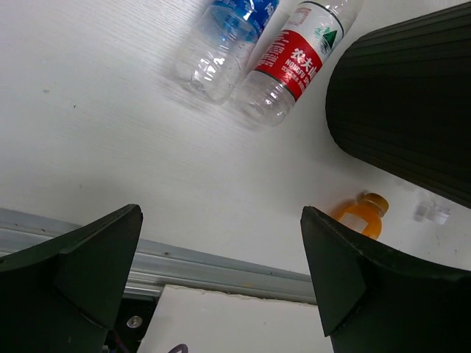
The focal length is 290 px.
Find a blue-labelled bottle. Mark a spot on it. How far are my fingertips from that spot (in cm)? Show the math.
Where the fingertips would meet: pixel (219, 211), depth ≈ 14.9 cm
Blue-labelled bottle: pixel (215, 51), depth ≈ 32.4 cm
Ahead = object depth − fingertip depth = 32.4 − 14.9 = 17.5 cm
Right of the fingertips ≈ -1.1 cm
Down from the fingertips ≈ -16.0 cm
Straight-line distance = √(ahead² + right² + down²) = √(17.5² + (-1.1)² + (-16.0)²) = 23.7 cm
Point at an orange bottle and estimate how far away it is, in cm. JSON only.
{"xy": [362, 217], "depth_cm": 42.6}
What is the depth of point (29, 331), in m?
0.07
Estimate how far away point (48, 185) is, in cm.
31.1
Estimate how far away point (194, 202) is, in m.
0.38
